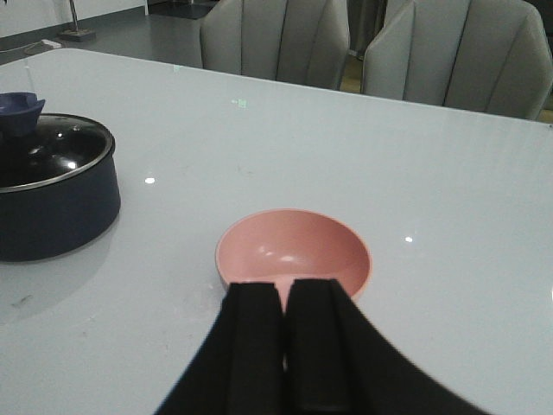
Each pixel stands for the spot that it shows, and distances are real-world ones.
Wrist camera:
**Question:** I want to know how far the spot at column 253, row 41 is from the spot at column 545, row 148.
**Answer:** 94.5cm.

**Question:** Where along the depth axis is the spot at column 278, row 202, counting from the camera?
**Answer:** 53.8cm.

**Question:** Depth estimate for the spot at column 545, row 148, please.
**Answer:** 70.2cm.

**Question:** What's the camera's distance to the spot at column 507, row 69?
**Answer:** 112.2cm.

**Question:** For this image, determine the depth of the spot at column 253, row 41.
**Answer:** 137.7cm.

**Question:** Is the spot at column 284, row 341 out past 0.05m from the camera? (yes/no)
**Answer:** Yes.

